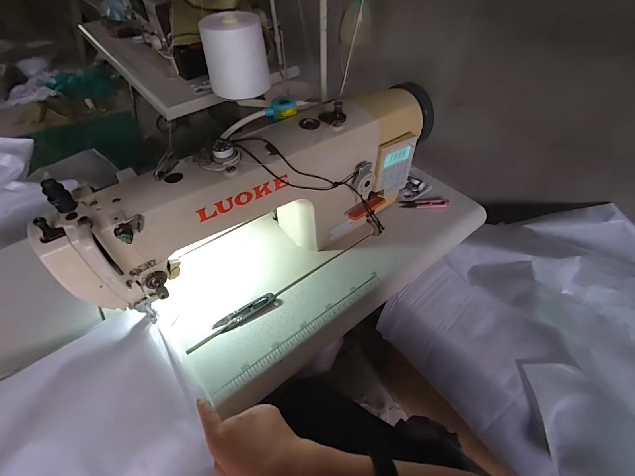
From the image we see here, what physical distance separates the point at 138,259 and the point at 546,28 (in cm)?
94.3

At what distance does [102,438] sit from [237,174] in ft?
1.17

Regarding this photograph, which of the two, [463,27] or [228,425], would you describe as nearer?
[228,425]

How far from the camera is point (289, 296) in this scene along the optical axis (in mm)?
512

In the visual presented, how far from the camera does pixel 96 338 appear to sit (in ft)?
1.51

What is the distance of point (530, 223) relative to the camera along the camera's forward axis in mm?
754

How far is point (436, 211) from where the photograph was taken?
2.053ft

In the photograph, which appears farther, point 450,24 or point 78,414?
point 450,24

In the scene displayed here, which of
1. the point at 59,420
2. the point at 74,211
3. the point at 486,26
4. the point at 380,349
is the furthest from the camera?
the point at 380,349

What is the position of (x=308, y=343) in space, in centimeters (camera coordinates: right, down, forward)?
(-1.3, 16.0, 46.4)

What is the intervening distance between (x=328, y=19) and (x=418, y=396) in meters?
1.09

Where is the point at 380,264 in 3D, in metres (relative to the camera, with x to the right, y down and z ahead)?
(0.113, 0.048, 0.553)

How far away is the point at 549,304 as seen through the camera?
61.0 centimetres

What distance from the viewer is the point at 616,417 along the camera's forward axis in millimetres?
502

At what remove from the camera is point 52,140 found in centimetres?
209.8

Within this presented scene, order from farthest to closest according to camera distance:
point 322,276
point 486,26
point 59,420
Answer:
point 486,26 → point 322,276 → point 59,420

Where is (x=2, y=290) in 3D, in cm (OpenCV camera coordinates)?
(-55.1, 9.2, 53.7)

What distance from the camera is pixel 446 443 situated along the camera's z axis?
0.58m

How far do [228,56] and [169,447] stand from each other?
0.79 m

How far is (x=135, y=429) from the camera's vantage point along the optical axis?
0.38 m

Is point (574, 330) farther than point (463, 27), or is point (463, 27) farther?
point (463, 27)

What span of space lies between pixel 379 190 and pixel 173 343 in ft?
1.38

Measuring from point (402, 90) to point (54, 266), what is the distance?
567mm
